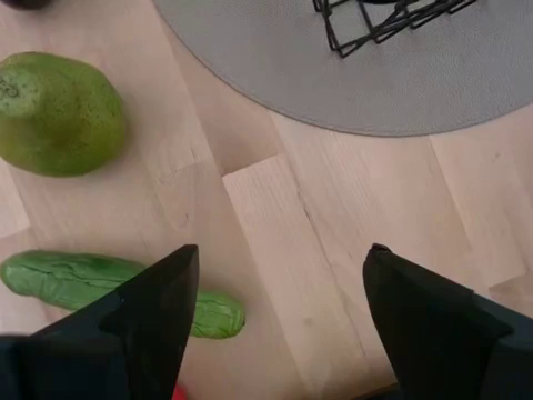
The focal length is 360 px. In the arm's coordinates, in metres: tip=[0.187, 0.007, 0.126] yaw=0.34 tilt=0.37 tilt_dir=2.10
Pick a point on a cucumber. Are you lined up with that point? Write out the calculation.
Cucumber: pixel (77, 280)
Going straight down, the gripper lands at: (277, 227)
Offset right in the image ≈ -0.119 m
Offset up in the image ≈ -0.029 m
Image right, in the arm's axes = (cos(yaw), sin(yaw)) = (cos(0.34), sin(0.34)) = (0.943, 0.333)
Image up, in the arm's axes = (-sin(yaw), cos(yaw)) = (-0.333, 0.943)
Move = offset right × image right + offset up × image up = -0.119 × (0.943, 0.333) + (-0.029) × (-0.333, 0.943) = (-0.103, -0.067) m
Target = tip + move = (0.187, 0.007) + (-0.103, -0.067) = (0.084, -0.060) m
Distance to move = √((-0.103)² + (-0.067)²) = 0.123 m
Lined up (within 0.02 m)? 0.123 ≥ 0.02, so no
